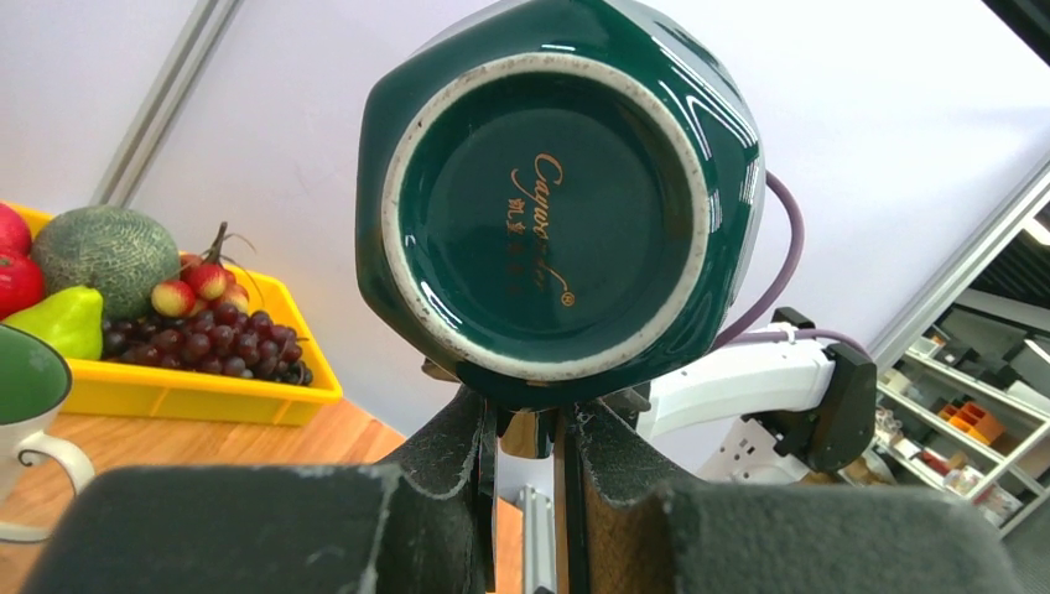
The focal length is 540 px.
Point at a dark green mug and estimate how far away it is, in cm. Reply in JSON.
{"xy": [562, 172], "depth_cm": 8.1}
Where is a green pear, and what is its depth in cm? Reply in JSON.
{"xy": [60, 321], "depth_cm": 43.6}
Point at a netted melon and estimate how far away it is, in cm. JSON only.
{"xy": [103, 248], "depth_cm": 50.1}
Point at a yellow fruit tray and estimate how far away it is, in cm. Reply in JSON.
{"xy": [121, 390], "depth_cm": 45.9}
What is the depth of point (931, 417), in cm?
400.0
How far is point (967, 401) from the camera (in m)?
3.984
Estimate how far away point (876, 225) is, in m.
0.758
